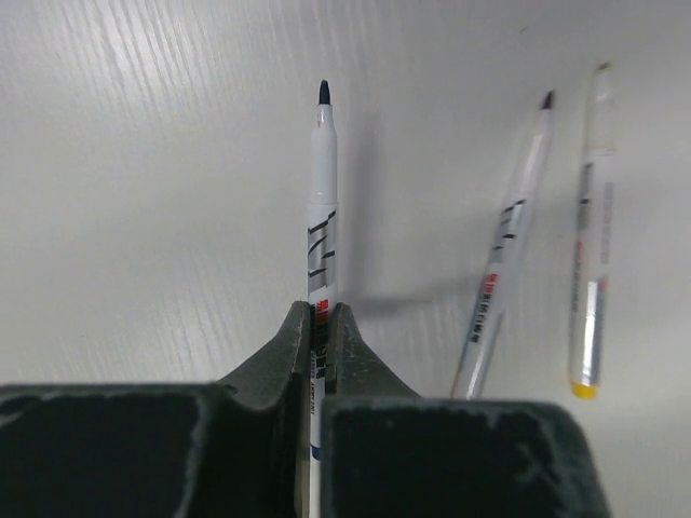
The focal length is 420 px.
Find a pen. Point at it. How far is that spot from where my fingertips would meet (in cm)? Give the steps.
Where the fingertips would meet: pixel (347, 315), depth ≈ 14.9 cm
Pen: pixel (502, 267), depth ≈ 16.4 cm
Ahead = object depth - fingertip depth = 16.4 - 14.9 = 1.5 cm
Right of the fingertips ≈ 6.0 cm
Down from the fingertips ≈ -1.7 cm
Straight-line distance = √(ahead² + right² + down²) = √(1.5² + 6.0² + (-1.7)²) = 6.4 cm
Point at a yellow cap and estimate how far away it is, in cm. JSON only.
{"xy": [581, 391], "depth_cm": 17.5}
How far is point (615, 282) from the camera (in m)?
0.168
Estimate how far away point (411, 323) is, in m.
0.172
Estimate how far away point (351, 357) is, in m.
0.094
